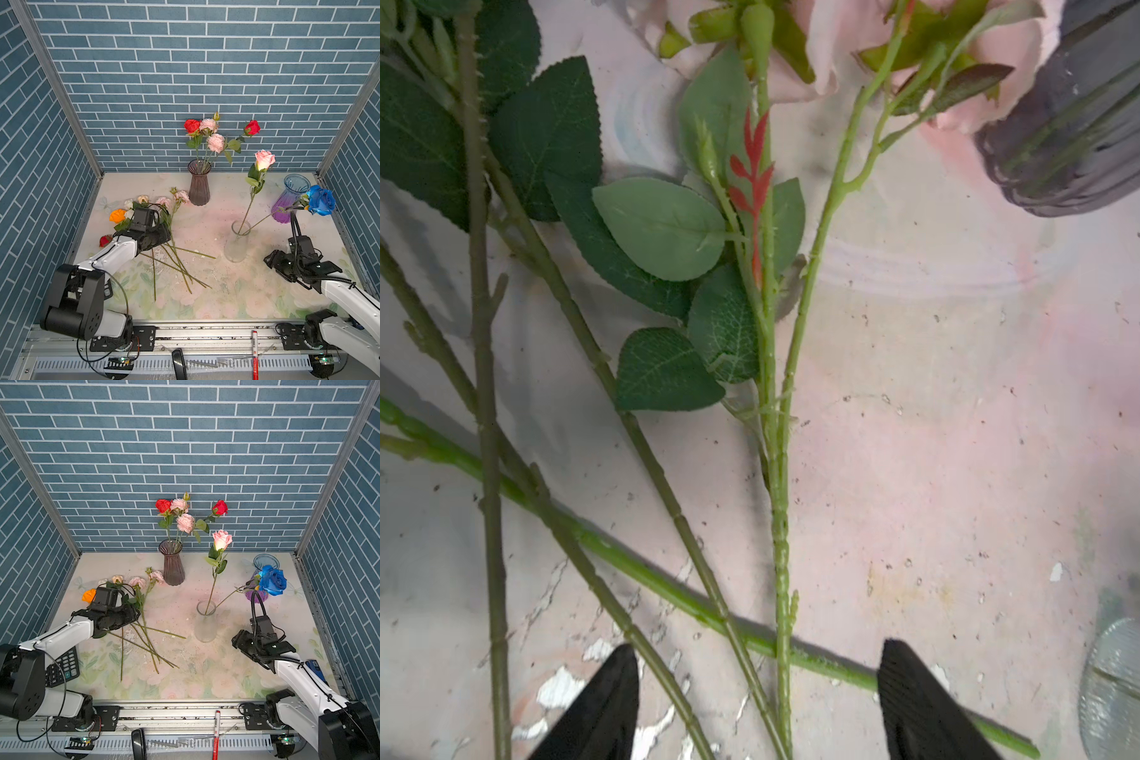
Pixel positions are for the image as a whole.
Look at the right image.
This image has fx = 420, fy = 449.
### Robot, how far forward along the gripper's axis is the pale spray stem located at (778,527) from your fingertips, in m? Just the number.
0.053

